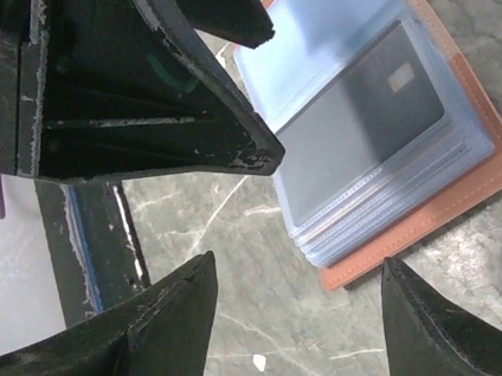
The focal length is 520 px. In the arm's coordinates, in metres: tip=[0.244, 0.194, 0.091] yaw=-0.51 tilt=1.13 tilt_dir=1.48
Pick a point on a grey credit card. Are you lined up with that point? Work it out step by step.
Grey credit card: pixel (378, 105)
Going straight down, the gripper lands at: (435, 264)
Offset right in the image ≈ -0.012 m
Offset up in the image ≈ 0.064 m
Image right, in the arm's axes = (cos(yaw), sin(yaw)) = (cos(-0.51), sin(-0.51)) = (0.873, -0.488)
Image up, in the arm's axes = (-sin(yaw), cos(yaw)) = (0.488, 0.873)
Move = offset right · image right + offset up · image up = -0.012 · (0.873, -0.488) + 0.064 · (0.488, 0.873) = (0.021, 0.062) m
Target = tip + move = (0.244, 0.194) + (0.021, 0.062) = (0.265, 0.256) m
Distance to move = √(0.021² + 0.062²) = 0.065 m
Lined up (within 0.02 m)? 0.065 ≥ 0.02, so no
